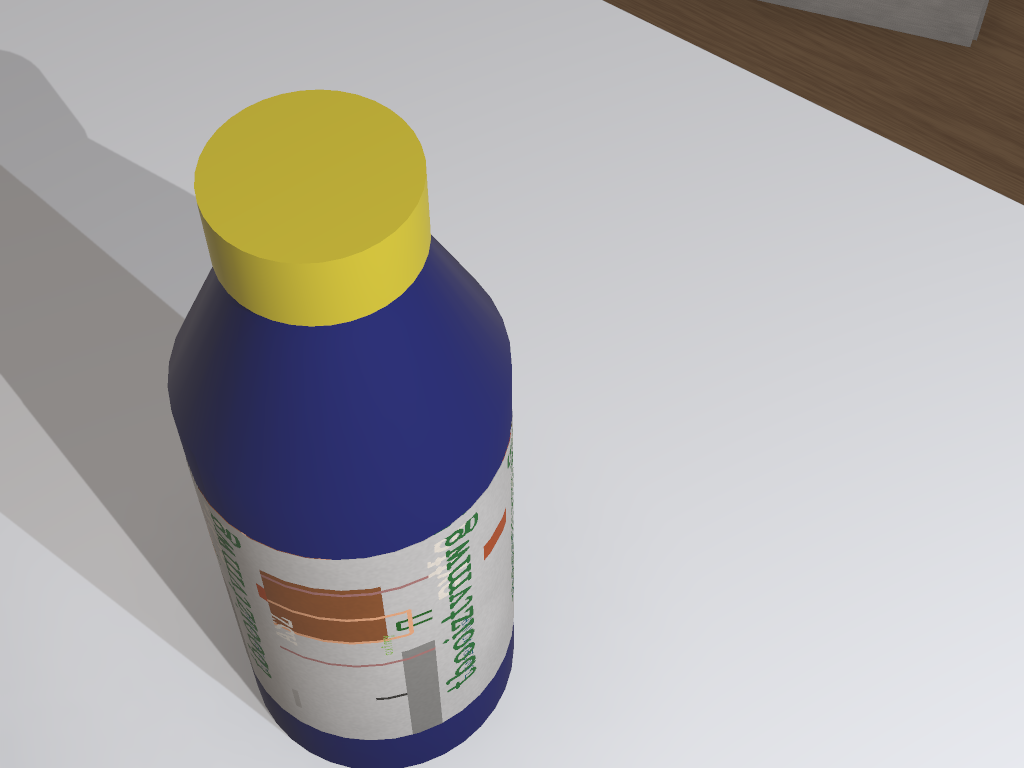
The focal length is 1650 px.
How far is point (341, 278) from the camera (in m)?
0.208
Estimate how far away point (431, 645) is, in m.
0.275
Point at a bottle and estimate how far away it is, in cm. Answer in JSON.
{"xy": [349, 433], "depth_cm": 22.7}
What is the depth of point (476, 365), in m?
0.237
